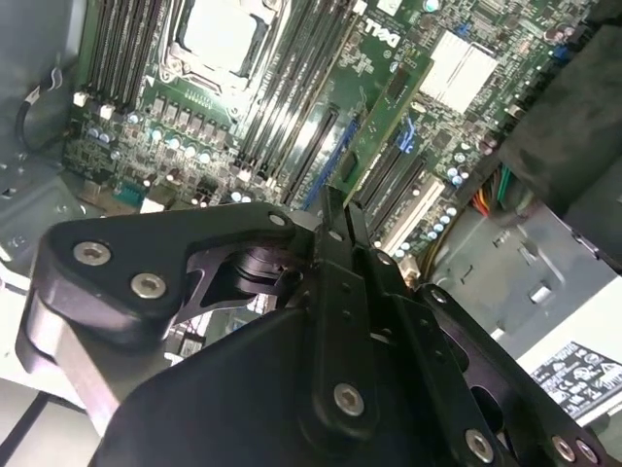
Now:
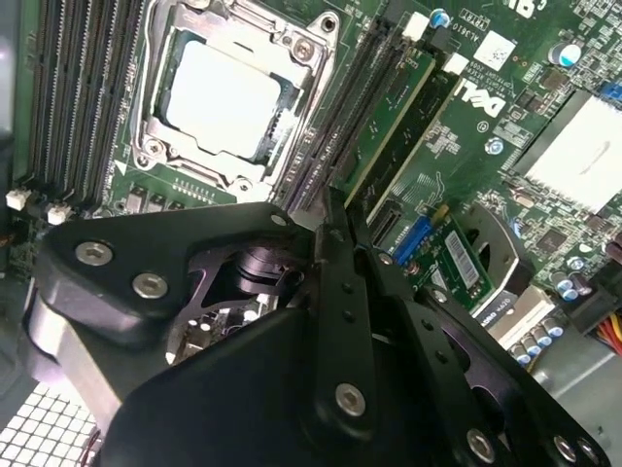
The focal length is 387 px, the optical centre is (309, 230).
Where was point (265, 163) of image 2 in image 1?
[247, 77]
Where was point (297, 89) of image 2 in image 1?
[267, 25]
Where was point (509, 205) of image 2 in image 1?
[410, 112]
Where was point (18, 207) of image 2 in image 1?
[81, 104]
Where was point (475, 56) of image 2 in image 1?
[378, 6]
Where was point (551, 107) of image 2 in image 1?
[429, 41]
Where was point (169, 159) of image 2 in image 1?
[184, 73]
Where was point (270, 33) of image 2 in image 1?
out of view
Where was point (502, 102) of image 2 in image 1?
[398, 37]
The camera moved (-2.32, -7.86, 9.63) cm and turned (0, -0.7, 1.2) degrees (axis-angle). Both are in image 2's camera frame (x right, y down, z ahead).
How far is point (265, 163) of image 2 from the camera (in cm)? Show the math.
In image 1: (247, 77)
Lens distortion: small
Corrected for the turn = (247, 77) rotated by (0, 0.7, -1.2) degrees = (249, 79)
Parallax in y = 79 - 163 = -84 px
Pixels from centre = 79 - 230 = -151 px
Depth = (focal length × move down - pixels from centre × move ahead) / parallax = (387 × (-7.86) - (-151) × 9.63) / (-84) = (-3041.82 - (-1454.13)) / (-84) = -1587.69 / (-84) = 18.9 cm
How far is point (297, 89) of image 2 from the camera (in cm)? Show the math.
In image 1: (267, 25)
Lens distortion: small
Corrected for the turn = (267, 25) rotated by (0, 0.7, -1.2) degrees = (268, 26)
Parallax in y = 26 - 89 = -63 px
Pixels from centre = 26 - 230 = -204 px
Depth = (focal length × move down - pixels from centre × move ahead) / parallax = (387 × (-7.86) - (-204) × 9.63) / (-63) = (-3041.82 - (-1964.52)) / (-63) = -1077.3 / (-63) = 17.1 cm
